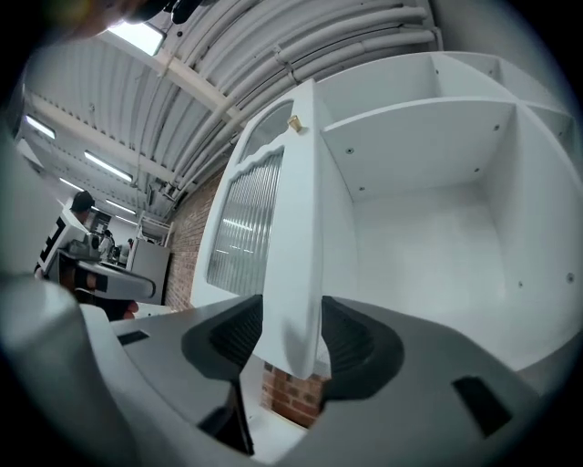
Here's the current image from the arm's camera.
[INFO] estimated depth of the point at column 307, row 346: 10 cm.
[INFO] camera depth of the point at column 415, row 254: 26 cm.
[INFO] the point at column 383, row 192 depth (from camera): 32 cm.
[INFO] the point at column 193, row 261 range from camera: 108 cm.
